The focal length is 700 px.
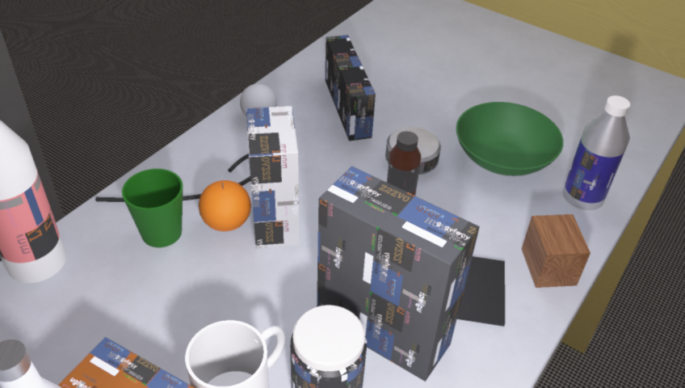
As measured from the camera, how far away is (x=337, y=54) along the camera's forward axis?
46.06 inches

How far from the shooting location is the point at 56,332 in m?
0.86

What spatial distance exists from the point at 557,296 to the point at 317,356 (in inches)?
14.75

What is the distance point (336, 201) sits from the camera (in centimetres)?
74.3

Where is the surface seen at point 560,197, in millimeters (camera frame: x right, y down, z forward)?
(331, 6, 1071)

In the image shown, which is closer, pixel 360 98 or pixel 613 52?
pixel 360 98

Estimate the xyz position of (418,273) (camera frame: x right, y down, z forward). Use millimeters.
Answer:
(78, 82, 723)

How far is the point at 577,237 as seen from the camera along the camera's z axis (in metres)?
0.92

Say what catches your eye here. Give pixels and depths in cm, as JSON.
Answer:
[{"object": "box", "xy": [274, 175], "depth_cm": 88.6}, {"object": "jar", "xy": [328, 349], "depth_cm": 73.4}, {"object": "bottle", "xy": [598, 156], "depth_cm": 98.4}, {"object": "ball", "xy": [257, 98], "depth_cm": 113.6}]

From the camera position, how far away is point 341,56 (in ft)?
3.83

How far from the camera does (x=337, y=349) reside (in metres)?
0.73

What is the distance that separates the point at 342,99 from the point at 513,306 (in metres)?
0.44

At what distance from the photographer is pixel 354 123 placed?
3.693ft

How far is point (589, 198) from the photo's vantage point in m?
1.04

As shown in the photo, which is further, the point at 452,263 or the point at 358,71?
the point at 358,71

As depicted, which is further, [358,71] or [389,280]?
[358,71]

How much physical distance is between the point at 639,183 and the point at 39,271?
88.4cm

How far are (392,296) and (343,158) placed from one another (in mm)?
388
